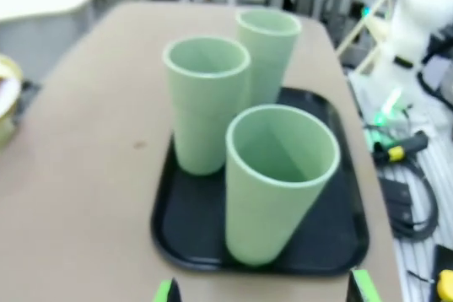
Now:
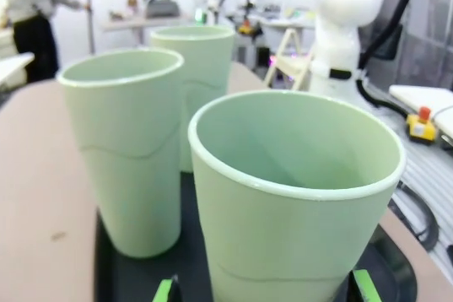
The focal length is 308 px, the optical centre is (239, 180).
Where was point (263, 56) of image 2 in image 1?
[356, 10]
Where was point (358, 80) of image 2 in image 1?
[420, 73]
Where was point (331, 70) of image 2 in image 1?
[396, 57]
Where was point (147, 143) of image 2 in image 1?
[214, 111]
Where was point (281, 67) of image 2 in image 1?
[369, 27]
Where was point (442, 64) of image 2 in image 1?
out of view
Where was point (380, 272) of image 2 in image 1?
[347, 235]
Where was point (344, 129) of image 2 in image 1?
[321, 143]
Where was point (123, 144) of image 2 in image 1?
[200, 109]
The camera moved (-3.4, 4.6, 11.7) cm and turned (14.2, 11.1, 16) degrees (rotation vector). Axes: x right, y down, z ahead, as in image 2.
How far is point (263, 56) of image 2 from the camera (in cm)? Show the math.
In image 1: (356, 10)
Lens distortion: too large to triangulate
Estimated depth ≈ 202.6 cm
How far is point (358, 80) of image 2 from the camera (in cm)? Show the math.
In image 1: (420, 73)
Lens distortion: too large to triangulate
Estimated depth ≈ 68.9 cm
